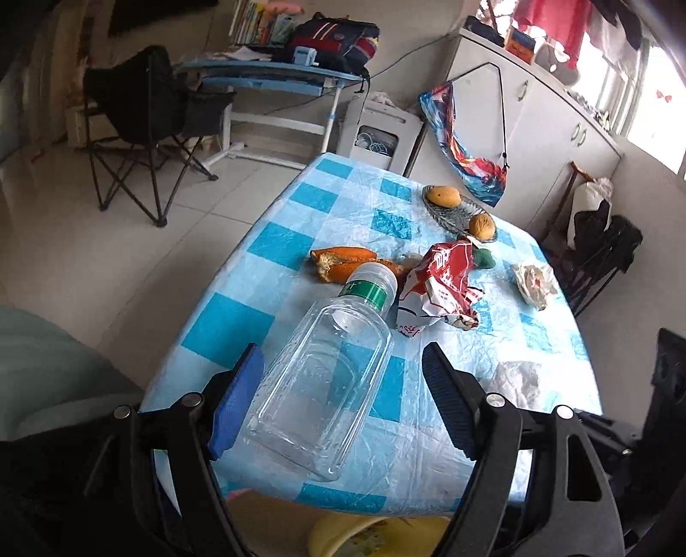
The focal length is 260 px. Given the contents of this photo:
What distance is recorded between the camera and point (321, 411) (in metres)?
0.159

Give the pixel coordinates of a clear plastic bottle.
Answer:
(325, 385)

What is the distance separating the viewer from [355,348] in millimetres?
196

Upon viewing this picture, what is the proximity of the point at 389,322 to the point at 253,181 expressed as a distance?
1.178 meters

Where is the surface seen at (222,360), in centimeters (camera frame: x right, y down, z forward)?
(-8.2, 5.7, 16.4)

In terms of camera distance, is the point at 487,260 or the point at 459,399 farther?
the point at 487,260

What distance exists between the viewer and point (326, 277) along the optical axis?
0.238m

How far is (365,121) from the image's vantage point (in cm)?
107.8

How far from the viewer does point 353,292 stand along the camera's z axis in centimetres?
18.3

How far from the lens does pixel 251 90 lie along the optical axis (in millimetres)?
1175

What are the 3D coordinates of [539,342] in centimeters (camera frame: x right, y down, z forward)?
(24.9, 8.1, 25.6)

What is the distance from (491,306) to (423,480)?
0.220 metres

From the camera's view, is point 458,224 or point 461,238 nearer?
point 461,238

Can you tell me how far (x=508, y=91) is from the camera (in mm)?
806

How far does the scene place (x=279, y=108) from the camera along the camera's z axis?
1.243 metres

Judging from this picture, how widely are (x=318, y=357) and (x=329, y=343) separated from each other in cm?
1.3

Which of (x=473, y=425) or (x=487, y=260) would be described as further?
(x=487, y=260)

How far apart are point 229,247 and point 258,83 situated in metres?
0.688
